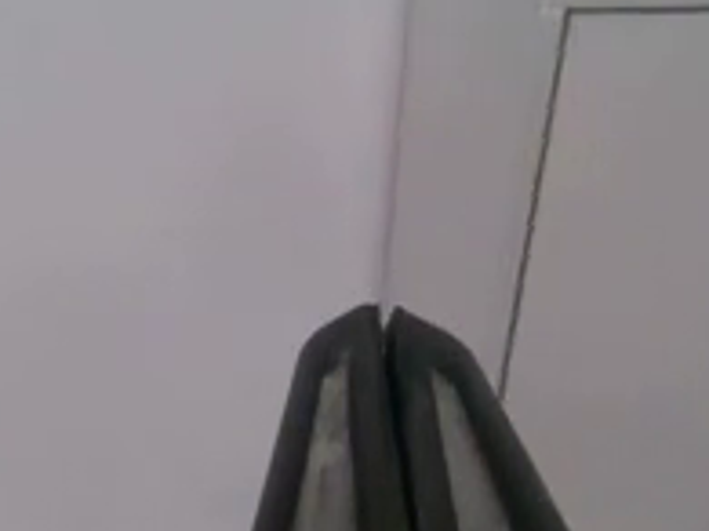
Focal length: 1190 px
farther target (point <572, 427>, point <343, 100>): point <343, 100>
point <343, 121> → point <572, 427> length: 11.7 in
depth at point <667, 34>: 17.4 in
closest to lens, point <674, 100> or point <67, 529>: point <674, 100>
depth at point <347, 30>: 29.2 in
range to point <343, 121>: 30.6 in
